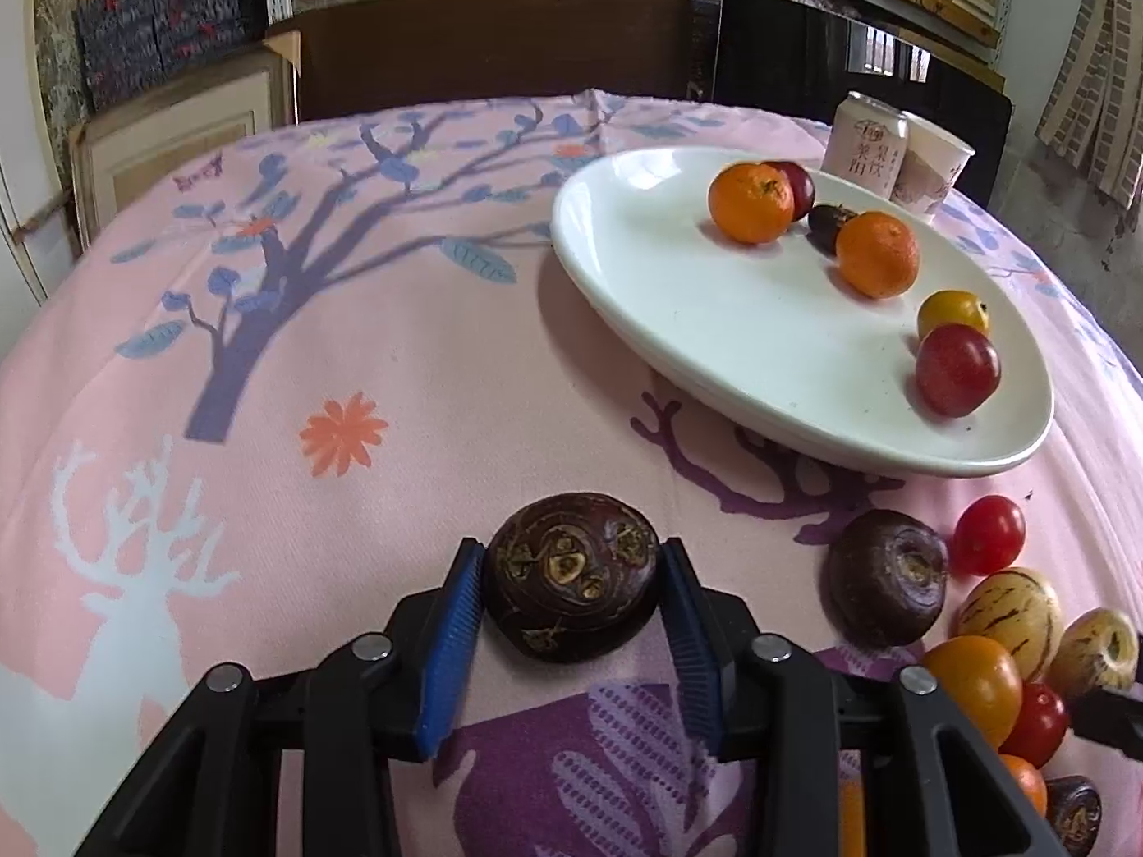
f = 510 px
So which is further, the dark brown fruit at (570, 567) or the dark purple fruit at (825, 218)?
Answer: the dark purple fruit
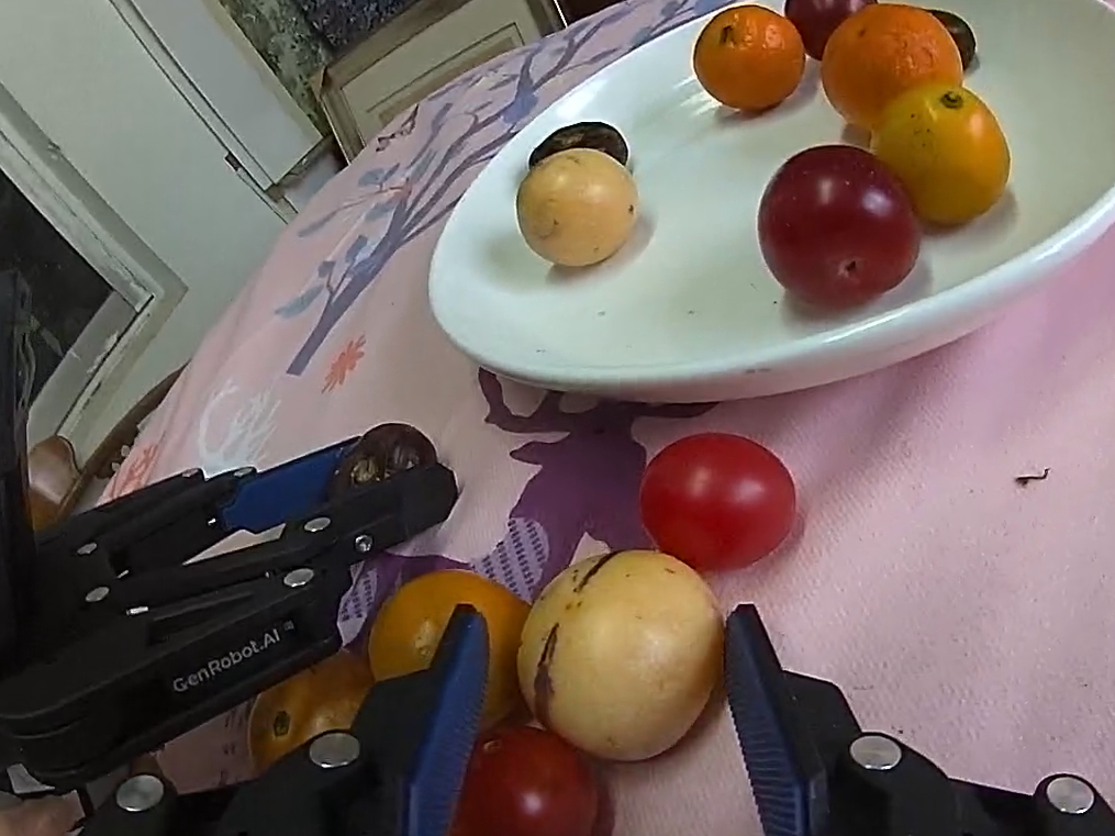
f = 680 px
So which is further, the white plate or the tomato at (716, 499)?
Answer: the white plate
